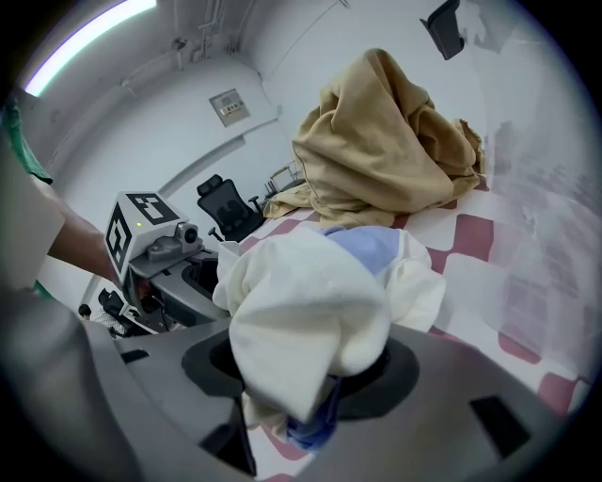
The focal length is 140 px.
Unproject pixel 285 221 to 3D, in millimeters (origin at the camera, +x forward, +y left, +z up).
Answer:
(360, 38, 56)

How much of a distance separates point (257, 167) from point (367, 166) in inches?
95.43

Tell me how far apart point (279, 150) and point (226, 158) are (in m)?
0.90

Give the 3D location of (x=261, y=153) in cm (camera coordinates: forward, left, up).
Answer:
(205.7, 64.1, 146.5)

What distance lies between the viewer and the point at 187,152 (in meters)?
1.48

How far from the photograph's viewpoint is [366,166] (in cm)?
14.1

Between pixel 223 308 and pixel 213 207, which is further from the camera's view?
pixel 213 207

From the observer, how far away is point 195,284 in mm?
106

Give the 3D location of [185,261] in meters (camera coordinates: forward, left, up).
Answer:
(0.128, 0.123, -0.019)

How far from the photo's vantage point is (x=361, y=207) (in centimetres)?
19.8

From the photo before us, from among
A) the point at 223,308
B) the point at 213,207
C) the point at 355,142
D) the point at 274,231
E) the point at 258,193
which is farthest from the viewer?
the point at 258,193

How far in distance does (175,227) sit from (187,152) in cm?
234.2

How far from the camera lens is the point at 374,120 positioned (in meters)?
0.12

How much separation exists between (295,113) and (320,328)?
2505mm

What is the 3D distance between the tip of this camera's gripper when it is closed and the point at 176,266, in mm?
119

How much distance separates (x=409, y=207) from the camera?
0.534 feet

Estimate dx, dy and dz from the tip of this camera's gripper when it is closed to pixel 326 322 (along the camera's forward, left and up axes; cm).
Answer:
(-4.6, -1.9, 1.6)

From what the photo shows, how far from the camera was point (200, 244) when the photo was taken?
0.16m

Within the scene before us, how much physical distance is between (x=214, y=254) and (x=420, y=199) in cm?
28.2

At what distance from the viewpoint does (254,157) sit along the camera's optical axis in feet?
6.68

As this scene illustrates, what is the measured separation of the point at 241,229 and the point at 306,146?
61.68 inches

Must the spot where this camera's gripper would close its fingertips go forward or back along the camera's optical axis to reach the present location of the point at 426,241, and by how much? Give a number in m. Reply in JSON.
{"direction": "forward", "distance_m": 0.040}

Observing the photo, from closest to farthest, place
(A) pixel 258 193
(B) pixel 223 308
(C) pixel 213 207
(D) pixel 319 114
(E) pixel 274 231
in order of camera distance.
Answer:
(B) pixel 223 308 → (D) pixel 319 114 → (E) pixel 274 231 → (C) pixel 213 207 → (A) pixel 258 193

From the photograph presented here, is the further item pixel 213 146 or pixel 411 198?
pixel 213 146

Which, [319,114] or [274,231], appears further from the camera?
[274,231]

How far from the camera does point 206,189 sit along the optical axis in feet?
5.05

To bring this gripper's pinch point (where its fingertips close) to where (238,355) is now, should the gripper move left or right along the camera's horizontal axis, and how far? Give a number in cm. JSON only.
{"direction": "left", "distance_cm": 2.5}
